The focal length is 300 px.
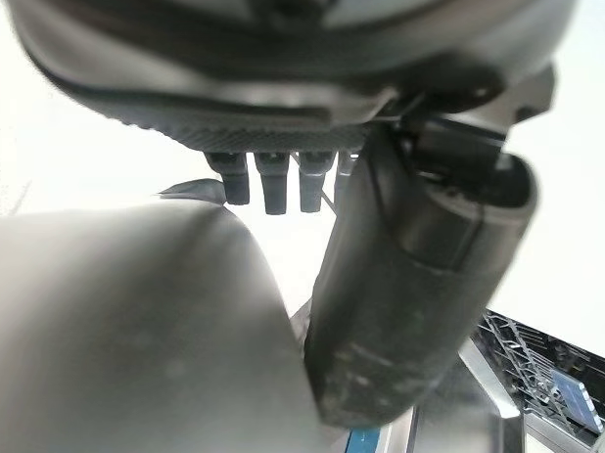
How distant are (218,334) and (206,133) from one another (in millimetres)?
50

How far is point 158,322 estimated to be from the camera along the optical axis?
0.244 feet

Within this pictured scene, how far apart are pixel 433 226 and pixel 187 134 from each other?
0.059m

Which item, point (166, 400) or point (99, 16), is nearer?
point (99, 16)

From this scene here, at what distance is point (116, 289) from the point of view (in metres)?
0.079

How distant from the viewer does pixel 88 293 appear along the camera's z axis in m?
0.077

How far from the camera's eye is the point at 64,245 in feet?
0.342

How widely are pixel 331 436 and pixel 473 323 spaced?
0.171 ft

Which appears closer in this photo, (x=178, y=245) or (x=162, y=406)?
(x=162, y=406)

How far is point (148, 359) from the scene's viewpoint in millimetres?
68

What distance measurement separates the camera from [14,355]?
0.065 metres

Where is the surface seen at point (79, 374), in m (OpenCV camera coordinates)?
(-0.049, 0.033, 0.066)

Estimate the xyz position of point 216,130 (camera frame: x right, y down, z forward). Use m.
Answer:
(-0.019, -0.022, 0.069)

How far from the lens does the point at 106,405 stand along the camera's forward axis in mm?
64

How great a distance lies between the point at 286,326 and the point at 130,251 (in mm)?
53

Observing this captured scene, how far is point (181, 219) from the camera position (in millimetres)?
107

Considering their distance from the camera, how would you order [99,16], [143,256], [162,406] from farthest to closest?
[143,256], [162,406], [99,16]

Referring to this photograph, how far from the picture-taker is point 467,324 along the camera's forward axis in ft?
0.194

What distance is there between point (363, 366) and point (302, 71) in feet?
0.194

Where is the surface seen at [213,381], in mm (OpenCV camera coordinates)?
(-20, 35, 68)

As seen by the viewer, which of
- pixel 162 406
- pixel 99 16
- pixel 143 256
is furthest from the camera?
pixel 143 256

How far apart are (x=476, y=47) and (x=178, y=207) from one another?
10.4cm

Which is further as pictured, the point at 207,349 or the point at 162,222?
the point at 162,222
